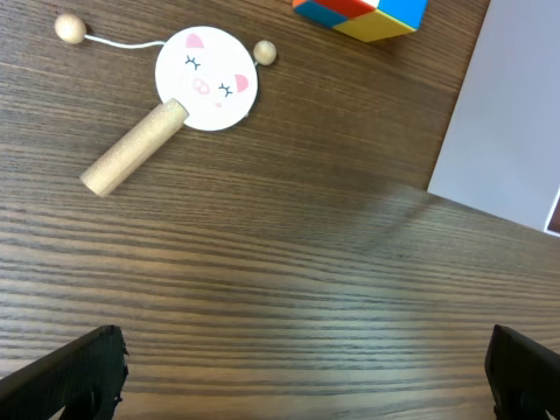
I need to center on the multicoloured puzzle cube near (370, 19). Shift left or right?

Right.

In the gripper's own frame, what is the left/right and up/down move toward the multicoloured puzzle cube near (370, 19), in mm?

Right: 31 mm, then up: 75 mm.

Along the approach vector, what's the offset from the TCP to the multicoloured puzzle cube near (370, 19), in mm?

135 mm.

